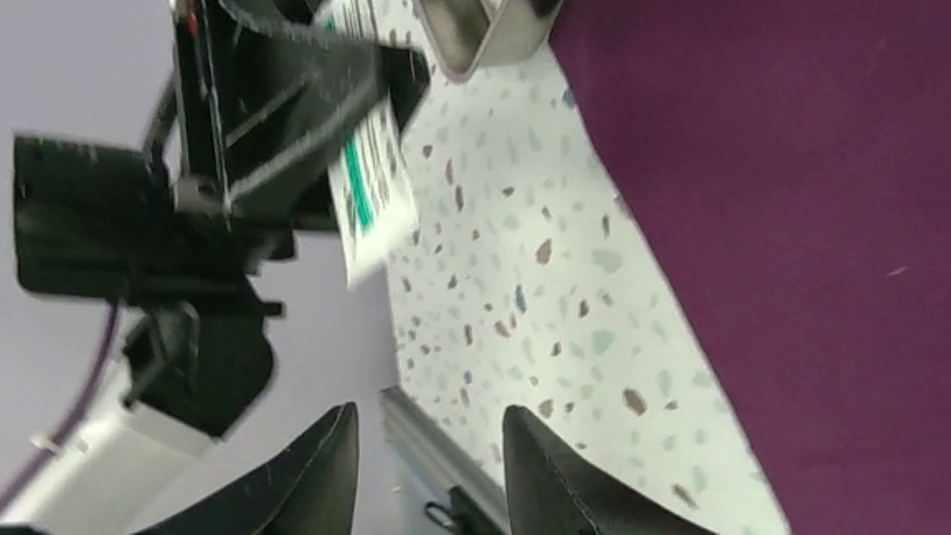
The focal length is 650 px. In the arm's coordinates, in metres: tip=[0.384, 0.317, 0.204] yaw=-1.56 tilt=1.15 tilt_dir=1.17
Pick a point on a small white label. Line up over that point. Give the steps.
Small white label: at (377, 210)
Where the gripper would land: (921, 278)
Gap right in the image ≈ -0.069 m
Gap up in the image ≈ 0.028 m
Image right, in the arm's axes = (cos(yaw), sin(yaw)) = (cos(-1.56), sin(-1.56)) = (0.011, -1.000)
Image up, in the arm's axes = (-sin(yaw), cos(yaw)) = (1.000, 0.011)
Move = gap right * image right + gap up * image up = -0.069 * (0.011, -1.000) + 0.028 * (1.000, 0.011) = (0.027, 0.069) m
Goal = tip + move = (0.384, 0.317) + (0.027, 0.069) = (0.411, 0.386) m
Length of the move = sqrt(0.027^2 + 0.069^2) = 0.074 m
Lined up before the move (within 0.02 m)? 0.074 >= 0.02, so no
